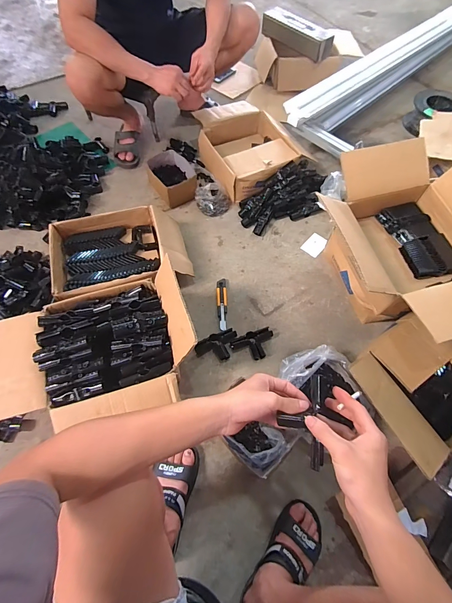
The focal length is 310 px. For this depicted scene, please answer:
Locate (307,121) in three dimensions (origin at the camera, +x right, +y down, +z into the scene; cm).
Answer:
(31.8, -70.6, 120.5)

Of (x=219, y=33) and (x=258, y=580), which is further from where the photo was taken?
(x=219, y=33)

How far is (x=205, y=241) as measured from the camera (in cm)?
113.7

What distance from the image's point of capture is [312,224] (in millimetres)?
1173

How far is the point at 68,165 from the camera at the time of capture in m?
1.206

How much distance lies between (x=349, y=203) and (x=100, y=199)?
0.924m

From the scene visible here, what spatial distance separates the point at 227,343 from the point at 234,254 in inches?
13.83

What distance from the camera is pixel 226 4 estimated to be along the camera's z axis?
3.452ft

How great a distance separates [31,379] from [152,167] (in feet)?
2.910

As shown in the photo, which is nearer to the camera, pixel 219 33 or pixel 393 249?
pixel 393 249

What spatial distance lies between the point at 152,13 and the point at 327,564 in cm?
171.9

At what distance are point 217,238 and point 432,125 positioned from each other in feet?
3.272

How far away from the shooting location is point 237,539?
725 mm

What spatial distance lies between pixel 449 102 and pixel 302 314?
123.7 centimetres

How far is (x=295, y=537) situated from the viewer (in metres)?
0.687

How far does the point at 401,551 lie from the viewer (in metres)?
0.331

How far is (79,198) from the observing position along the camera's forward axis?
115.2 centimetres

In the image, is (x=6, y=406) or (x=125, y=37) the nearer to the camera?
(x=6, y=406)

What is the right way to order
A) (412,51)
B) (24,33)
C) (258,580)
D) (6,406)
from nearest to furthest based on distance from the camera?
(258,580)
(6,406)
(412,51)
(24,33)

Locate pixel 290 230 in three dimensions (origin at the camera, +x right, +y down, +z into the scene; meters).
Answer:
(0.243, -0.266, 1.160)

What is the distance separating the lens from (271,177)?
1.152 meters

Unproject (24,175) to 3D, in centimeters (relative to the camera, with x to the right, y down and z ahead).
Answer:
(-72.9, -45.5, 111.3)

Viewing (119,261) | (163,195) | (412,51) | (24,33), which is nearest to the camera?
(119,261)
